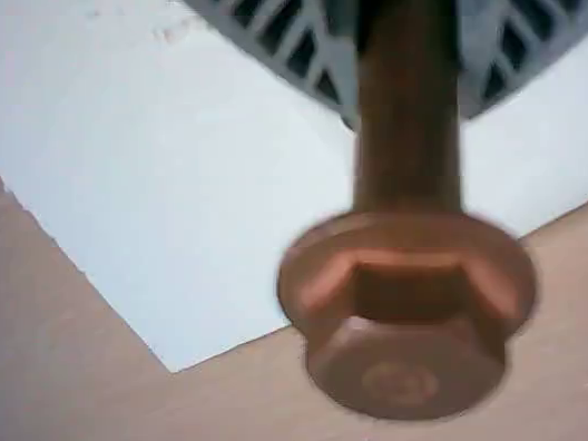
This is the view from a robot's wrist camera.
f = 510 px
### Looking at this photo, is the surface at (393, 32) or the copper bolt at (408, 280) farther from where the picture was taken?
The surface at (393, 32)

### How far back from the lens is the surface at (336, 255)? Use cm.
Around 6.7cm

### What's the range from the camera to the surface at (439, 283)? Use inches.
Around 2.5in

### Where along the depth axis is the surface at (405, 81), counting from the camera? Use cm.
Around 7.9cm

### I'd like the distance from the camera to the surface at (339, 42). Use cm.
Around 8.3cm

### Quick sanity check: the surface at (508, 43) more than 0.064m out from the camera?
Yes

